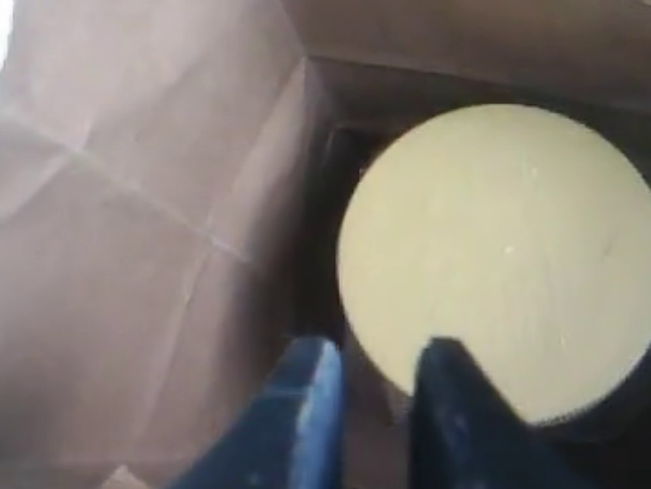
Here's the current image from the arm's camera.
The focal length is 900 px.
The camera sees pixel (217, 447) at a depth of 88 mm.
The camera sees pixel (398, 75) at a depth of 283 mm.
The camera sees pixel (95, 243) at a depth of 223 mm.
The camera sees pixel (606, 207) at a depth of 244 mm.
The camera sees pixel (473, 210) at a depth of 251 mm.
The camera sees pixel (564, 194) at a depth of 247 mm.
